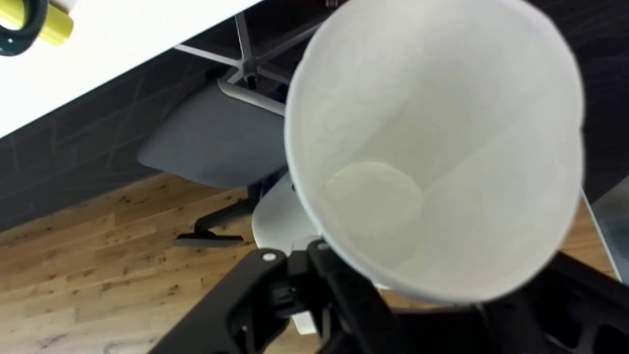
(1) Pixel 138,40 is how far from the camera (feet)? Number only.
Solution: 1.1
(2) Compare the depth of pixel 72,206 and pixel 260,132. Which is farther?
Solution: pixel 72,206
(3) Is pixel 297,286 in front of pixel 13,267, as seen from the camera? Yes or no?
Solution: yes
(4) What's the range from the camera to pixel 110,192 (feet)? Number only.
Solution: 7.9
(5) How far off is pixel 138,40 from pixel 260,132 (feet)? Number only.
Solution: 2.2
